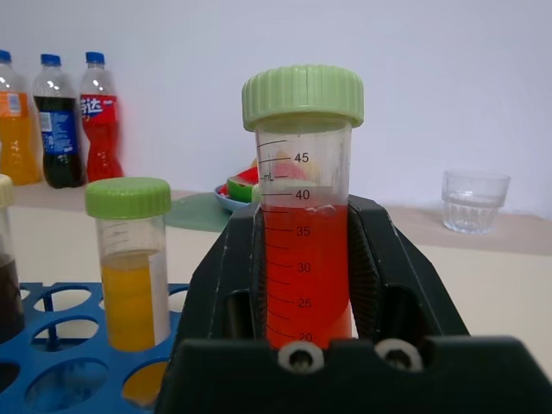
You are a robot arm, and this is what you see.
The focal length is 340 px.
Input: Which object has the greater depth, pixel column 24, row 301 or pixel column 283, row 273? Reply in plain English.
Output: It would be pixel column 24, row 301.
Input: What's the depth of the red test tube located at column 307, row 251 in this frame in inches? Reply in plain English.
Output: Its depth is about 3.5 inches.
Input: Compared with pixel column 40, row 317, is pixel column 322, row 341 farther from the camera?
Output: Nope
Input: Distance of pixel column 315, row 258 from the lens in inches? Reply in plain English.
Output: That's 3.5 inches.
Input: Give me the depth of pixel column 256, row 103. Give it in inches. Reply in plain English.
Output: It's 3.4 inches away.
